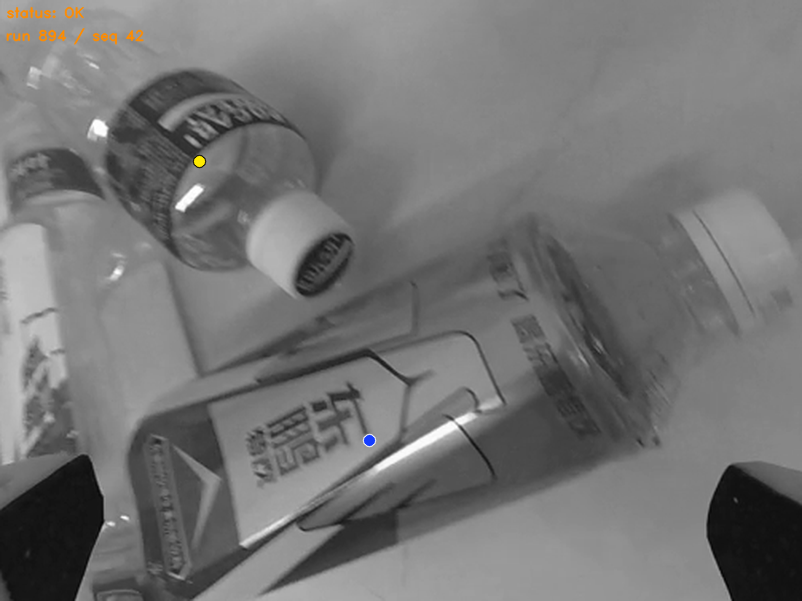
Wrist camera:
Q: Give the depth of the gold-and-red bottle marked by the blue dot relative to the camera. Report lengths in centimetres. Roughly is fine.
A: About 15 cm.
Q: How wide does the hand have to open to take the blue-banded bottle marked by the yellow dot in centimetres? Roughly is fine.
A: About 6 cm.
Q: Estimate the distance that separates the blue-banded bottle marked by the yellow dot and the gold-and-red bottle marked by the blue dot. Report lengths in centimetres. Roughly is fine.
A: About 11 cm.
